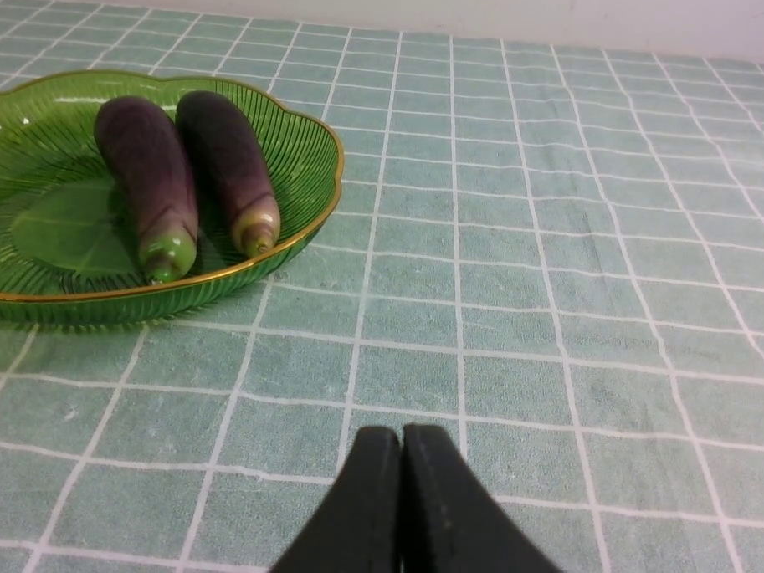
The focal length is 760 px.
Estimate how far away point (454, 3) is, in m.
0.743
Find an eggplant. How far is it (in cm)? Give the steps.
Position in the image: (135, 135)
Edges: (126, 196), (192, 172)
Size in pixels = sqrt((192 - 126)**2 + (196 - 172)**2) = 70 px
True size ~ 3.7 cm
Distance = focal length * true size / size in pixels = 760 * 3.7 / 70 = 40.2 cm
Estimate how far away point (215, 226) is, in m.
0.421
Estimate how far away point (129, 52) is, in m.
0.654
